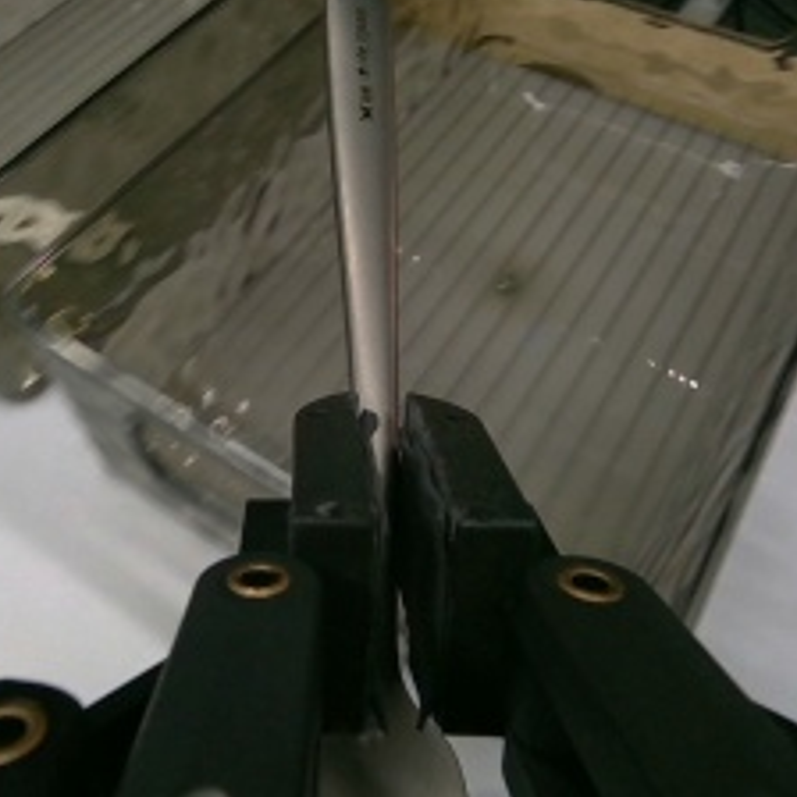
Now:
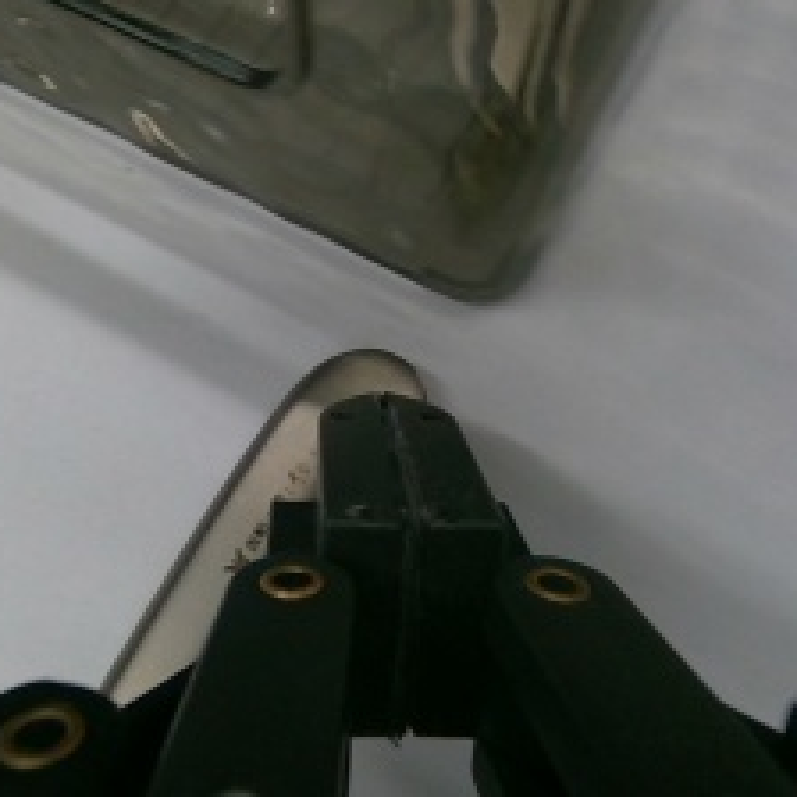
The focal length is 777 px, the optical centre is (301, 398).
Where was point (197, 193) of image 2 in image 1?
hidden
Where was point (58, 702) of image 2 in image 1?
on the gripper
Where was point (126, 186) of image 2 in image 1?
hidden
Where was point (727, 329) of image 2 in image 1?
hidden
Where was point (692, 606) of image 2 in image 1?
out of view
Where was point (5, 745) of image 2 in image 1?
on the gripper
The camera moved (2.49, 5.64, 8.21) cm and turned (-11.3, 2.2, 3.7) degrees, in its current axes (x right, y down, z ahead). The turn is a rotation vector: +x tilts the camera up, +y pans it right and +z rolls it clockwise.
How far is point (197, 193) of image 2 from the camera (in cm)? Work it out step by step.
In image 1: hidden, so can't triangulate
Depth by eye ≈ 13.0 cm
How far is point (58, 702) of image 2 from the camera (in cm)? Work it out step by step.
In image 1: it moves with the camera, so can't triangulate
Depth by eye ≈ 5.7 cm
